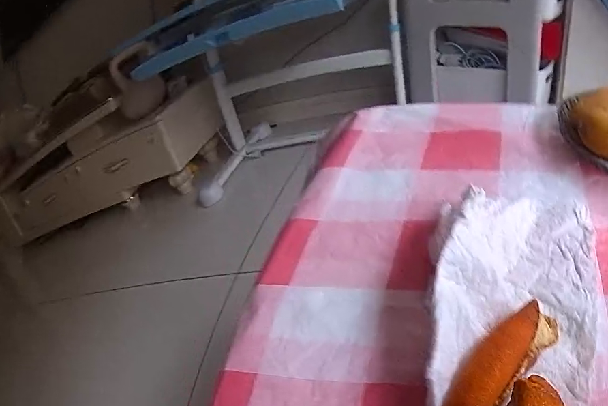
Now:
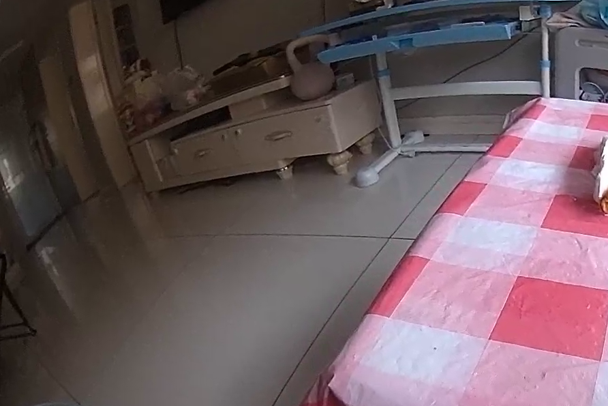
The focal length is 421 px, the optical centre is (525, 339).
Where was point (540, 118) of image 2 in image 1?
[349, 160]
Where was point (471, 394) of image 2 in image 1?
out of view
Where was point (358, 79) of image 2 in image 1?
[192, 80]
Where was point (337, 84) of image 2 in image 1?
[169, 92]
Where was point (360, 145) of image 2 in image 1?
[204, 153]
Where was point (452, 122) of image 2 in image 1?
[299, 107]
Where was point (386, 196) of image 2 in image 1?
[232, 215]
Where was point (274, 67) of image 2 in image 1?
[102, 89]
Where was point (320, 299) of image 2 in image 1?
[178, 370]
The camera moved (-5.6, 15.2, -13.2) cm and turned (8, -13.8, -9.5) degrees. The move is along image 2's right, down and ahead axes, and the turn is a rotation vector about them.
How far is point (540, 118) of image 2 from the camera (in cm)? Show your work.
Match in image 1: (349, 160)
Lens distortion: too large to triangulate
Estimated depth ≈ 44.1 cm
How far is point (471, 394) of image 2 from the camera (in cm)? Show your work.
Match in image 1: out of view, so can't triangulate
Estimated depth ≈ 18.8 cm
